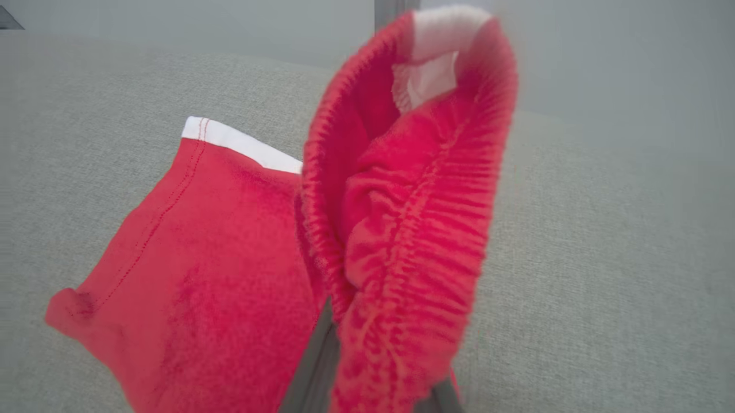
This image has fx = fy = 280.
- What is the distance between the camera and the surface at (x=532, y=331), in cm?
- Estimated at 14.7 cm.
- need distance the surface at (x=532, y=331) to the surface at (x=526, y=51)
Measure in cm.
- ~43.1 cm
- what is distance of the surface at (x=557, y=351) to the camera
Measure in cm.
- Depth: 14.2 cm.
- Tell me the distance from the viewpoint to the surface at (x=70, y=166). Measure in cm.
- 18.2 cm from the camera.
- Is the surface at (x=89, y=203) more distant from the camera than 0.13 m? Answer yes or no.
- Yes
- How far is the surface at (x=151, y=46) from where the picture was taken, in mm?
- The surface at (x=151, y=46) sits about 284 mm away.
